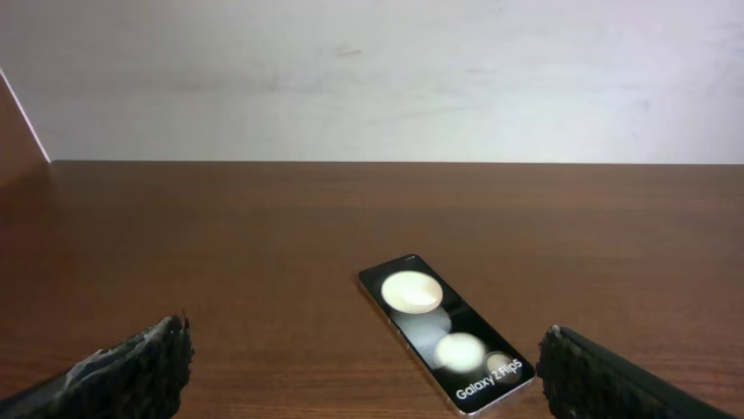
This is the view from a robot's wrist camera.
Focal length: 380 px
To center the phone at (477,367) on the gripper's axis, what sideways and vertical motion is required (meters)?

right: 0.080 m; down: 0.160 m

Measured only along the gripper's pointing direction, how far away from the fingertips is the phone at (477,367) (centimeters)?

~13.3 cm

